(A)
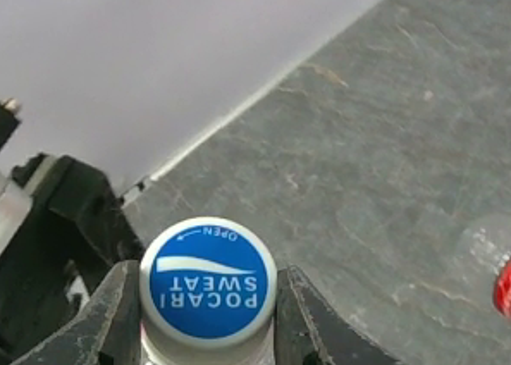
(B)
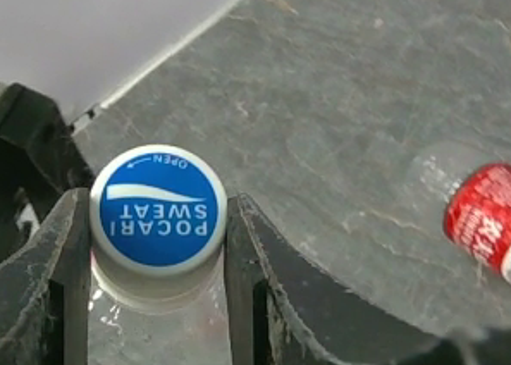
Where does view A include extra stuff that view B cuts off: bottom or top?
top
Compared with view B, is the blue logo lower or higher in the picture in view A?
lower
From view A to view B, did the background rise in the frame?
yes
